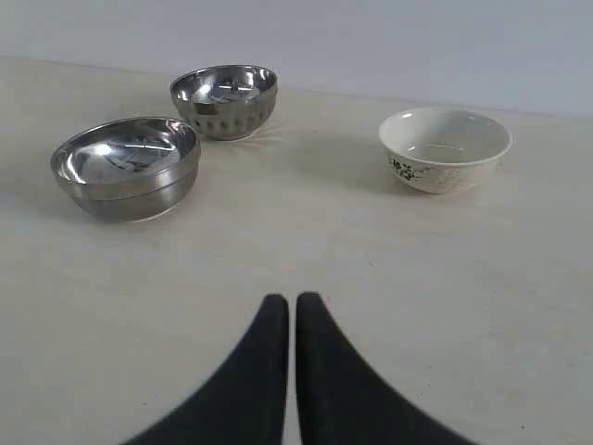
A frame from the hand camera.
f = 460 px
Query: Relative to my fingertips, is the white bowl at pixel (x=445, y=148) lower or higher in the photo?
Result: Higher
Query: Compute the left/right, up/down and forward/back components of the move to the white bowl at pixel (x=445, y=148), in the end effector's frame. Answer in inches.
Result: 6.8 inches to the right, 2.0 inches down, 15.7 inches forward
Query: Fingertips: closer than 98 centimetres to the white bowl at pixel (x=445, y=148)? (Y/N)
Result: Y
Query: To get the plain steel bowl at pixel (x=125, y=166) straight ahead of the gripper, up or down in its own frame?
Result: Down
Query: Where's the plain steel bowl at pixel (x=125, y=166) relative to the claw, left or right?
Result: Left
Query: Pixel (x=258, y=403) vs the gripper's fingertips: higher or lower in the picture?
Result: Lower
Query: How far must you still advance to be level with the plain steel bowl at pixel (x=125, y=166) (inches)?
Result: Roughly 14.3 inches
